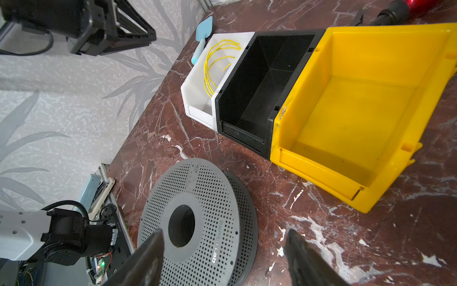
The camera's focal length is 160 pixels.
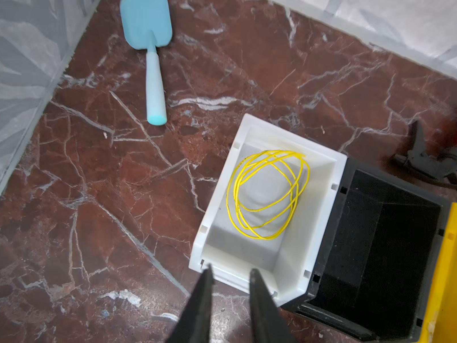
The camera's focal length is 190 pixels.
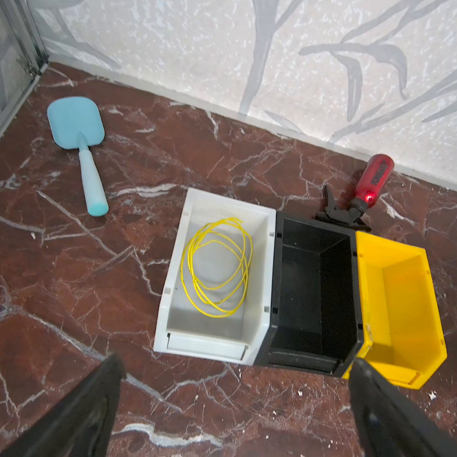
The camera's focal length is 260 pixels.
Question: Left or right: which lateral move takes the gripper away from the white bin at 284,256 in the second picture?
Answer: left

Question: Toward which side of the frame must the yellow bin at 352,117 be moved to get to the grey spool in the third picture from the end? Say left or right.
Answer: left

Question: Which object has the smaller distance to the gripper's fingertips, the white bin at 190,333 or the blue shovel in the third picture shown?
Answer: white bin

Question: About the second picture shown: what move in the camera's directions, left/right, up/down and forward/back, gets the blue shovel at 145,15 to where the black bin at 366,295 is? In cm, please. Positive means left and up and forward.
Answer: [-30.9, -37.4, -2.9]

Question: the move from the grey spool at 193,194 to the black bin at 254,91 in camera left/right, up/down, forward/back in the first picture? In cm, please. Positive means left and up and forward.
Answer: [-11.2, 17.5, 7.6]

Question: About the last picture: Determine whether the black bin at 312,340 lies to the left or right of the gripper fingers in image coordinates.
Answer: right

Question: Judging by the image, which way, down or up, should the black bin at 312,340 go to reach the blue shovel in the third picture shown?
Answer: up

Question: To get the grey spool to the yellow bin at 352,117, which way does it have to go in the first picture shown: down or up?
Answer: up

